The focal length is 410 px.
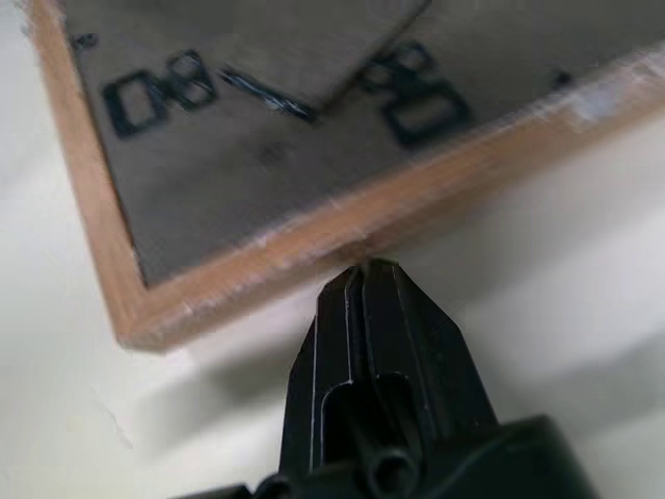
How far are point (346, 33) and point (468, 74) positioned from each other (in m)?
0.03

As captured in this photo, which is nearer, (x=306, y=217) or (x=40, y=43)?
(x=306, y=217)

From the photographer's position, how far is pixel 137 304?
0.296 ft

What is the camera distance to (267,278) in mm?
87

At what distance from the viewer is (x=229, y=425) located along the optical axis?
10.7 centimetres

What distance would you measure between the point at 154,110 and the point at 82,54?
39 millimetres

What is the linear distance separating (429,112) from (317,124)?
2.7 cm

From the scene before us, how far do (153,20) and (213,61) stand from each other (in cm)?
3.3

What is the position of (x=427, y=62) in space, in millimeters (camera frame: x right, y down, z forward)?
(25, -47, 103)

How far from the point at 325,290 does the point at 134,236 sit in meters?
0.05

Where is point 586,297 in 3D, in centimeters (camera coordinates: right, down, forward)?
(6.5, 1.2, 10.2)

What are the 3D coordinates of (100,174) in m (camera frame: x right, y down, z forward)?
(-0.058, -0.019, 0.104)

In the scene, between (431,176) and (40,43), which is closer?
(431,176)

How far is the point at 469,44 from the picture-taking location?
10.4 cm

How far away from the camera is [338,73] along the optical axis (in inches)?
4.11

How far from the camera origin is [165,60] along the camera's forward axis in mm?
120

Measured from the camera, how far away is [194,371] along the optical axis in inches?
4.41

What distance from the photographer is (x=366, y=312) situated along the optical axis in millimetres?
75

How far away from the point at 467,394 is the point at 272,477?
30 millimetres

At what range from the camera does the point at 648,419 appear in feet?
0.30
